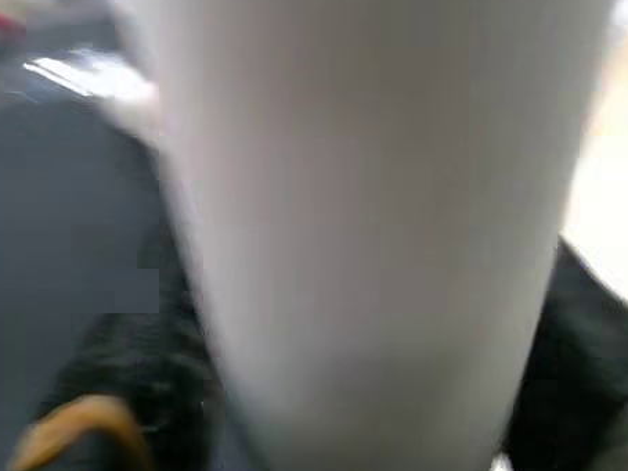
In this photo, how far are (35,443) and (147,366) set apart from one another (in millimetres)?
13

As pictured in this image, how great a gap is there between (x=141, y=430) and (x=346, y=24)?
0.04 metres

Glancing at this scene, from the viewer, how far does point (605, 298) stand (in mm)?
64

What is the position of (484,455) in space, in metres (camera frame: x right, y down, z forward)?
(0.019, 0.024, 0.065)

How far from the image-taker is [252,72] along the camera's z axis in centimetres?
4.7

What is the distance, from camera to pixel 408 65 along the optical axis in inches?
1.76

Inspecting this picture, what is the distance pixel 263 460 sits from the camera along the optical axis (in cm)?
6.5

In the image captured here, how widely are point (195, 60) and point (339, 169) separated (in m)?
0.02

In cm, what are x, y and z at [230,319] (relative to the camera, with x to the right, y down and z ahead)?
(-0.8, 0.8, 5.7)

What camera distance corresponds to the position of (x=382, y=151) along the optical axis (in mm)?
49

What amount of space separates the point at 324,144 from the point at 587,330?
3.5cm

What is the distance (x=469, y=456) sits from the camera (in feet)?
0.20

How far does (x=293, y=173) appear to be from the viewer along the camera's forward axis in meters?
0.05

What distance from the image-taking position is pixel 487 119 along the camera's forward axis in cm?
4.8

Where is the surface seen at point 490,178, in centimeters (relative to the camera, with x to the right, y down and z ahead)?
(1.6, -0.5, 5.1)

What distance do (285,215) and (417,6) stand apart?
22 millimetres

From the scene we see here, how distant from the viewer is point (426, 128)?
0.156ft
